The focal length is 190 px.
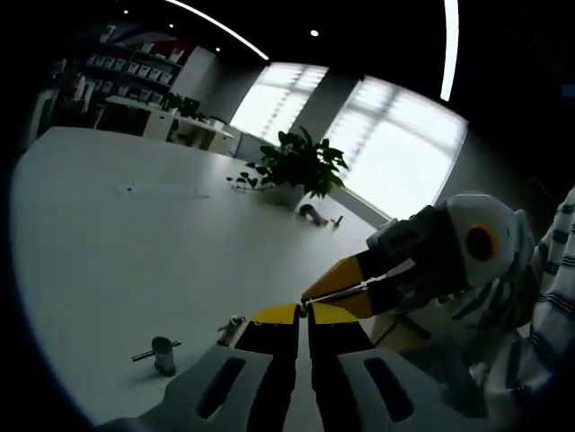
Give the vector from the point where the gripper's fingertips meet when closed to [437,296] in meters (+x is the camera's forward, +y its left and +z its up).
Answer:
(0.004, -0.111, -0.005)

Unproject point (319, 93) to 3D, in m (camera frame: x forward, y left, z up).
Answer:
(2.584, -0.305, 2.056)

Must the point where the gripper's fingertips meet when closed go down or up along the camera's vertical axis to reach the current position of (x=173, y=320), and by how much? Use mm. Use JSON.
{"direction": "down", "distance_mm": 67}

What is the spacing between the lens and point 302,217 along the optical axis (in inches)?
33.47

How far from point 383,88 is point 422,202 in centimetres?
176.2

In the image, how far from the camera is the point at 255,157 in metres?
1.652

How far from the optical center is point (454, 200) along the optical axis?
10.9cm

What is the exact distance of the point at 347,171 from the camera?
247.6 centimetres

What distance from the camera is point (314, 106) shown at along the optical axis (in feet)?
8.622

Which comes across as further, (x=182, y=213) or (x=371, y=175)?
(x=371, y=175)

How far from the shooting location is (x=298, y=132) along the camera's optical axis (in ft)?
9.127

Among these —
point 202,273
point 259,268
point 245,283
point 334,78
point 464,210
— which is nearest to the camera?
point 464,210

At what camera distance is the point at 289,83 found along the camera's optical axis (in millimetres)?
2998

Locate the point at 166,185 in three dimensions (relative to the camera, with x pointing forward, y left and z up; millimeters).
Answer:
(433, 376, 97)

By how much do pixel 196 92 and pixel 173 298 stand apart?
569.6cm

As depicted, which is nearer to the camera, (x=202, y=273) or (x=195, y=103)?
(x=202, y=273)

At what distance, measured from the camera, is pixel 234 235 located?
430 millimetres

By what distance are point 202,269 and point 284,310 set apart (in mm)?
241

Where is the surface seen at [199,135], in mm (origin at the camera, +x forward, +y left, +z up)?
(2880, 1835, 1547)

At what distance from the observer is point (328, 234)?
0.831 metres

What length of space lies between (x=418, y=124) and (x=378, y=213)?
4.486ft

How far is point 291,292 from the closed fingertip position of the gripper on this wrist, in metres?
0.260

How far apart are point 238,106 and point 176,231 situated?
4419 mm

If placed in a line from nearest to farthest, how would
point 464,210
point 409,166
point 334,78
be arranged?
1. point 464,210
2. point 409,166
3. point 334,78

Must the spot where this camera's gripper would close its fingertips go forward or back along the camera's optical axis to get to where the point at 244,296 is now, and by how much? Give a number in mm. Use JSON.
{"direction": "forward", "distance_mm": 171}

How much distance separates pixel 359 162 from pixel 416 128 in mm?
963
